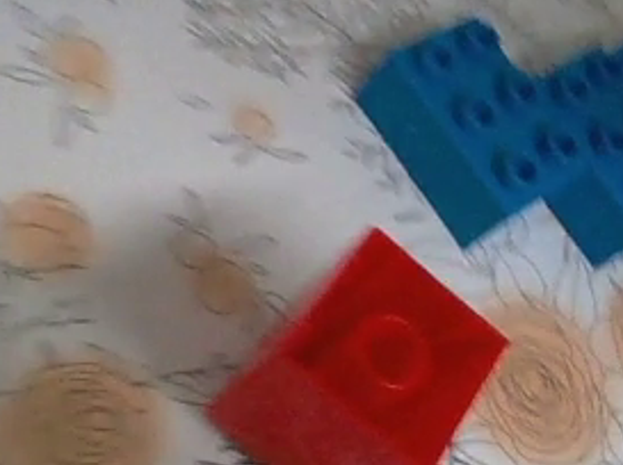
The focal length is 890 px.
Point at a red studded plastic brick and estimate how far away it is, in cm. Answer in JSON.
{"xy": [350, 406], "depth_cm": 14.1}
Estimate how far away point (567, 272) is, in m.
0.222
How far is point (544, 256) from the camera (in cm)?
22.2
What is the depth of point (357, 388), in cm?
14.5
